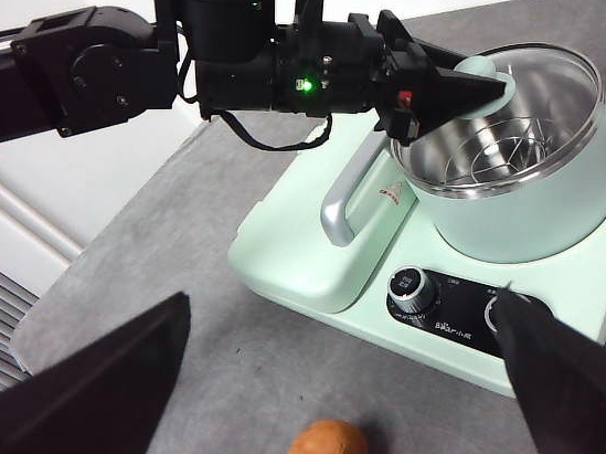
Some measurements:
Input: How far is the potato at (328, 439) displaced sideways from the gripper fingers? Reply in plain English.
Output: 1.1 centimetres left or so.
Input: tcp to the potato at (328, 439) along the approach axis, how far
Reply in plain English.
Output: 17.3 centimetres in the pointing direction.
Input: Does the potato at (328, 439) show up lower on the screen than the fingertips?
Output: Yes.
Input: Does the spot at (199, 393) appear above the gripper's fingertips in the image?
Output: No.
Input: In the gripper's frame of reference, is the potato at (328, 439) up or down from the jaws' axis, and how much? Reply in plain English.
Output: Moving 23.5 centimetres down aligns it.
